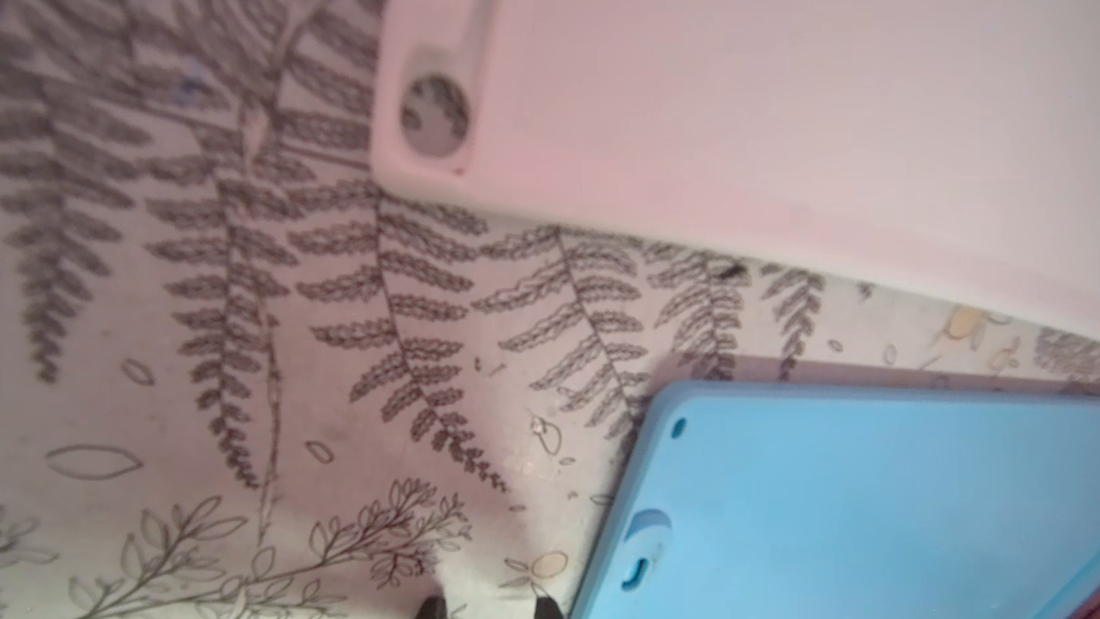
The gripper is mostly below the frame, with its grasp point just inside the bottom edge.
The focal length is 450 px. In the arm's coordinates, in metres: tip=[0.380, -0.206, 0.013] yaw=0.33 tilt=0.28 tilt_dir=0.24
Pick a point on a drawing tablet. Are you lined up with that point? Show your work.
Drawing tablet: pixel (847, 543)
Spot straight below the gripper: (498, 604)
Offset right in the image ~ 0.101 m
Offset up in the image ~ -0.013 m (as if seen from straight overhead; perspective puts the point's pixel above the landing spot)
Image right, in the arm's axes = (cos(yaw), sin(yaw)) = (cos(0.33), sin(0.33)) = (0.946, 0.324)
Image up, in the arm's axes = (-sin(yaw), cos(yaw)) = (-0.324, 0.946)
Move = offset right * image right + offset up * image up = 0.101 * (0.946, 0.324) + (-0.013) * (-0.324, 0.946) = (0.100, 0.020) m
Target = tip + move = (0.380, -0.206) + (0.100, 0.020) = (0.480, -0.186) m
Distance to move = sqrt(0.100**2 + 0.020**2) = 0.102 m
Lined up (within 0.02 m)? 0.102 >= 0.02, so no
